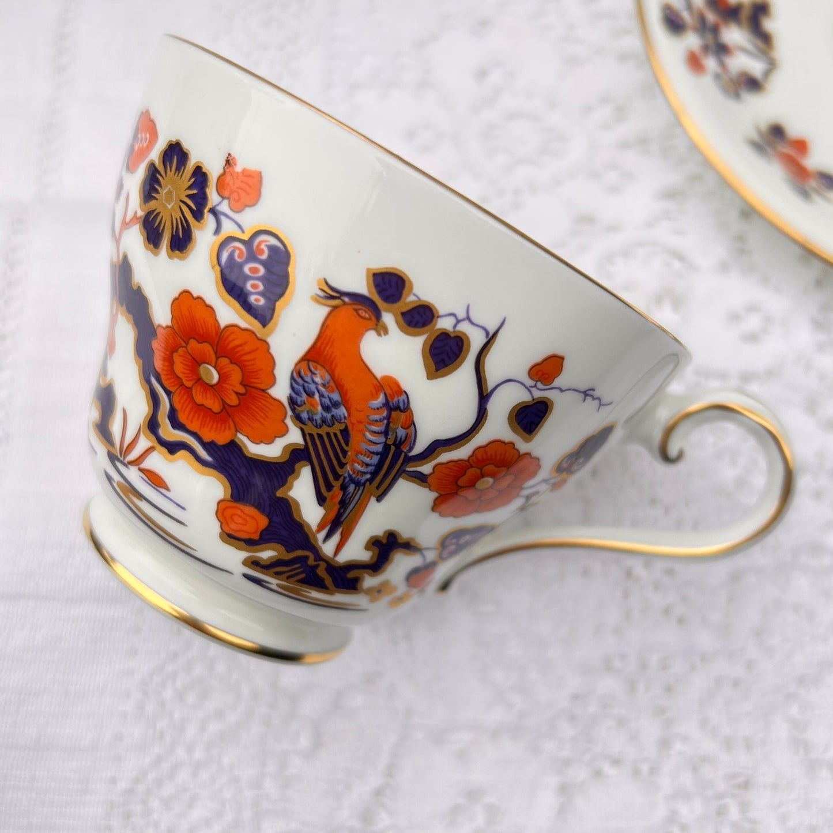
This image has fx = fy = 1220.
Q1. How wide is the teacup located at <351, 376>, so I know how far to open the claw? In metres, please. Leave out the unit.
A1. 0.087

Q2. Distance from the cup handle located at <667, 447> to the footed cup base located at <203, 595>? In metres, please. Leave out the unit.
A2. 0.072

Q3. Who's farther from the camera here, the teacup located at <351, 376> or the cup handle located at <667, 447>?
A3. cup handle

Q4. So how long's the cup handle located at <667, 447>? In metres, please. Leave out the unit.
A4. 0.056

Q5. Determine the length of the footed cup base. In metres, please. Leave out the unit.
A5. 0.041

